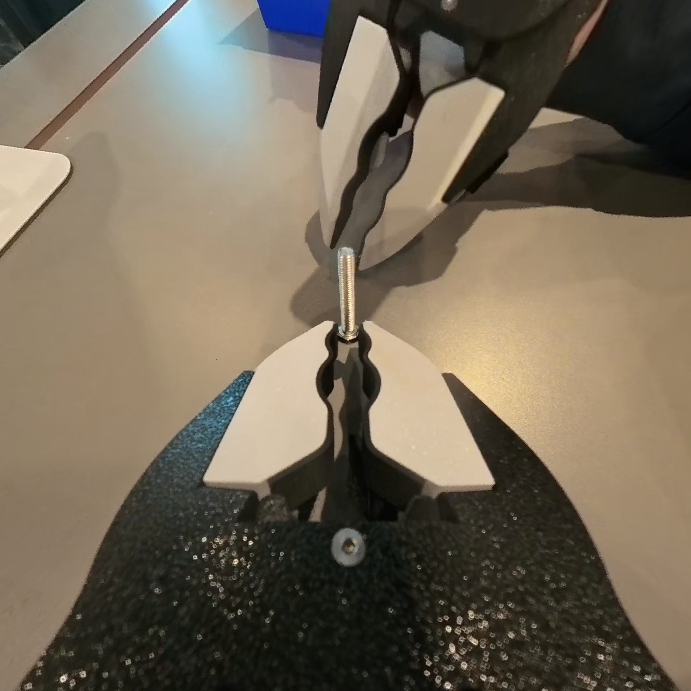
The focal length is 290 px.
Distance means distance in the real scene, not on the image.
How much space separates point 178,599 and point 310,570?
0.065 ft

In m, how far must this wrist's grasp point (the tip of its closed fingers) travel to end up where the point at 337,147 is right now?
0.086

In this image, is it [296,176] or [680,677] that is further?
[296,176]

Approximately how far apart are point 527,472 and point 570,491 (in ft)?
0.289

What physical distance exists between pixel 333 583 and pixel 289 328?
0.458 feet

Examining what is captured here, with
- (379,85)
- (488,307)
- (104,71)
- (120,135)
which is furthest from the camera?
(104,71)

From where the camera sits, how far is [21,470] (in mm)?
156

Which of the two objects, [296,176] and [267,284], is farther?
[296,176]

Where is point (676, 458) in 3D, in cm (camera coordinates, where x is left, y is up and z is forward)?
(-14.3, -4.9, 12.5)

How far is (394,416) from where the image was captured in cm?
8.0

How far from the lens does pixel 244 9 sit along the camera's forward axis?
1.128ft

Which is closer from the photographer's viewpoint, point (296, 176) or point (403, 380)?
point (403, 380)

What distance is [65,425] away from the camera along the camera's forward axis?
16.4cm

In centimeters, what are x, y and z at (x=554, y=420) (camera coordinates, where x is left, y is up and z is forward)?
(-9.8, -3.6, 13.7)

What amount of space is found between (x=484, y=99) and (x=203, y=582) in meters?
0.165

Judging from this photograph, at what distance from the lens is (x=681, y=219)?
16.9 centimetres

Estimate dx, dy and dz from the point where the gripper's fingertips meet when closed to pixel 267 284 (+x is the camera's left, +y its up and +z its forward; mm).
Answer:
(51, 30, 43)

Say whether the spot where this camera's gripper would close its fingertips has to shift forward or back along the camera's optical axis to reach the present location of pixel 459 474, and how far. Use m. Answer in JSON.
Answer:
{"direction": "back", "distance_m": 0.079}

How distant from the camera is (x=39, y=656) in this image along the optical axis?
4.86 inches

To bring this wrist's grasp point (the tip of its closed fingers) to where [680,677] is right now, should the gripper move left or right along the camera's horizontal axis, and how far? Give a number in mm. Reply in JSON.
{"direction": "right", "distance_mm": 115}

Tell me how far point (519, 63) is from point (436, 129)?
0.032 metres

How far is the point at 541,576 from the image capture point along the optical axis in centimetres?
4.7

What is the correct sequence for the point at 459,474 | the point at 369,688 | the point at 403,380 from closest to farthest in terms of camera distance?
the point at 369,688 < the point at 459,474 < the point at 403,380

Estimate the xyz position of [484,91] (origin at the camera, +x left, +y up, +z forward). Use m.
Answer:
(-0.053, 0.097, 0.110)

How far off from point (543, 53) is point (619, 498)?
174 millimetres

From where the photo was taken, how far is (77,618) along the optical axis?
0.045 m

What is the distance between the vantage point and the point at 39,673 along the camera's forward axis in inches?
1.58
